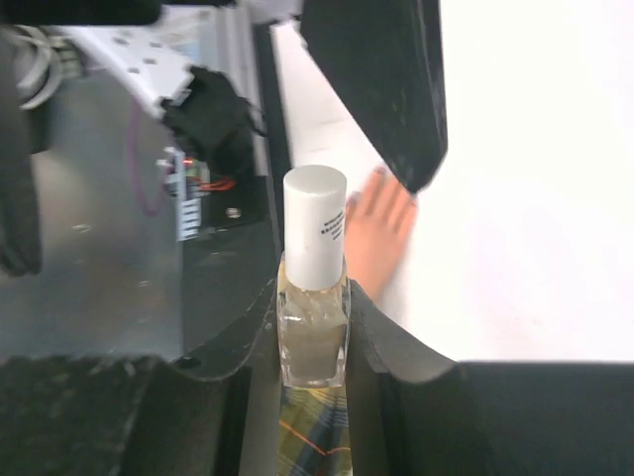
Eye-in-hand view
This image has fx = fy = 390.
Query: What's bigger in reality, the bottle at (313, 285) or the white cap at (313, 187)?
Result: bottle
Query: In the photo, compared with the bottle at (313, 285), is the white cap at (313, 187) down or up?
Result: up
